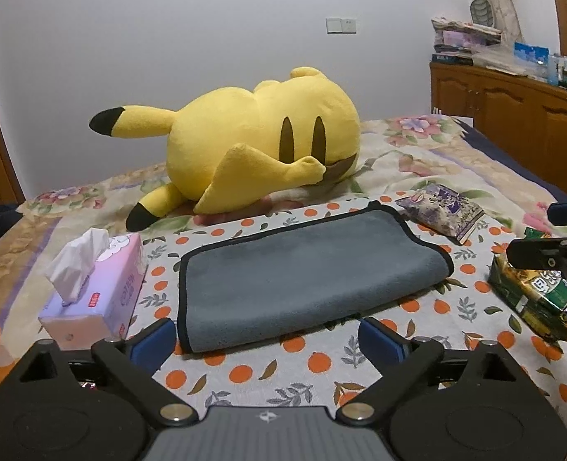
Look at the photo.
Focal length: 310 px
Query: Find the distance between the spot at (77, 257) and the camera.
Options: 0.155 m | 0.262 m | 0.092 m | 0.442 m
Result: 0.262 m
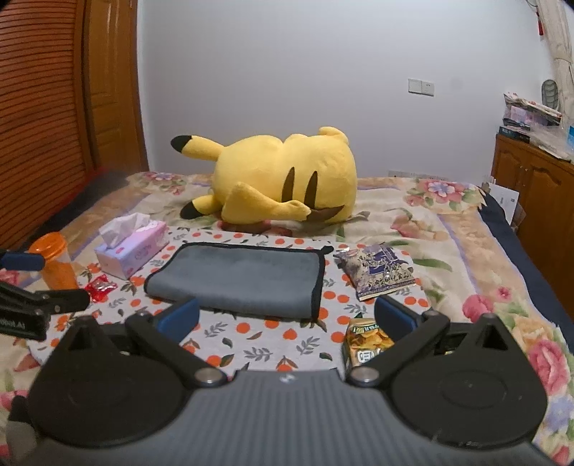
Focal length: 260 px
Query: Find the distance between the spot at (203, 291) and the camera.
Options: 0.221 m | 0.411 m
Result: 0.411 m
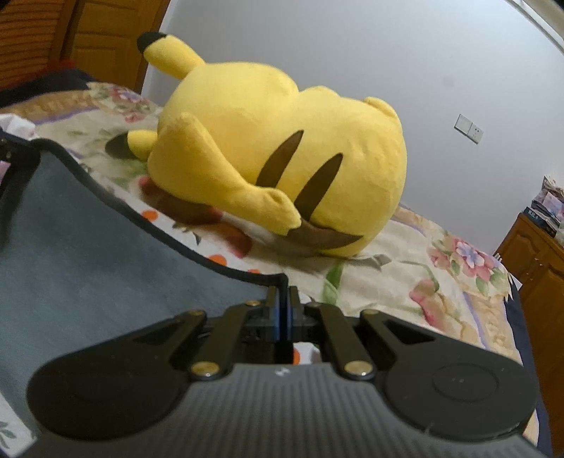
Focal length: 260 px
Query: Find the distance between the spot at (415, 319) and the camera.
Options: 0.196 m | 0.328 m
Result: 0.328 m
